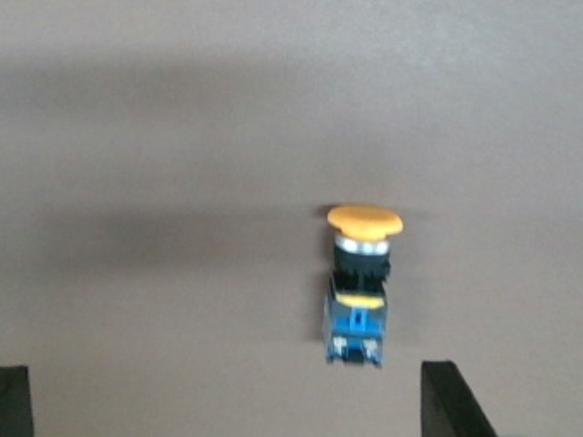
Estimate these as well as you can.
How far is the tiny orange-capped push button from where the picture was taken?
13.4in
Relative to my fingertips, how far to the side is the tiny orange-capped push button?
2.4in to the right
